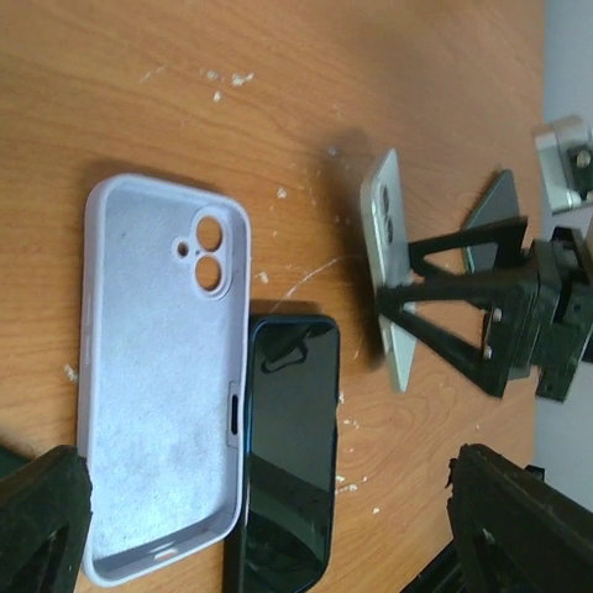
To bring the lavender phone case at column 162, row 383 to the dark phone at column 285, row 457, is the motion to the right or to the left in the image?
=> Right.
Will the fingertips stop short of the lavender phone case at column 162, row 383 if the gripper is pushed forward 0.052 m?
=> Yes.
